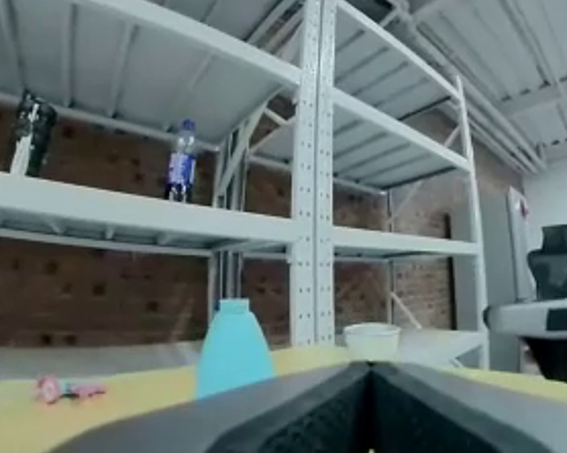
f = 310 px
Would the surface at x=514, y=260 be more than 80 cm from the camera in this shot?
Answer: yes
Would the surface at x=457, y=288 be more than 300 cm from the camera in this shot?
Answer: no
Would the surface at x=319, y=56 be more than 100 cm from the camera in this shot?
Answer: no
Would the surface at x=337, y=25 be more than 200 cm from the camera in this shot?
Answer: no
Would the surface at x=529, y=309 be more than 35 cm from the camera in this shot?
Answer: no
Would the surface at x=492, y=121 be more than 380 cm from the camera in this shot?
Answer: no
